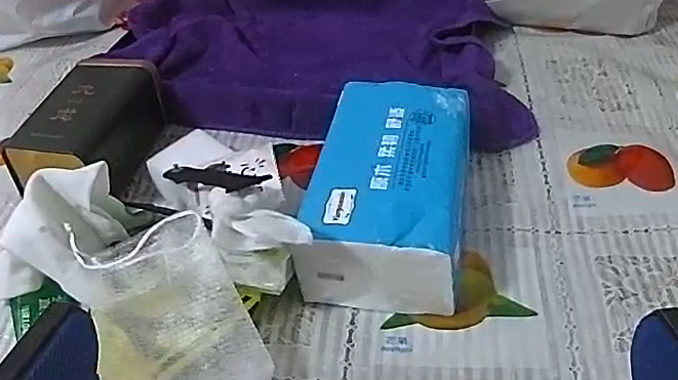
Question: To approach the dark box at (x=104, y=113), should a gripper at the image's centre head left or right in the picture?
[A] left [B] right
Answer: [A]

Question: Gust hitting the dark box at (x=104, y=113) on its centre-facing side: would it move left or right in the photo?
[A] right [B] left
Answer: [B]

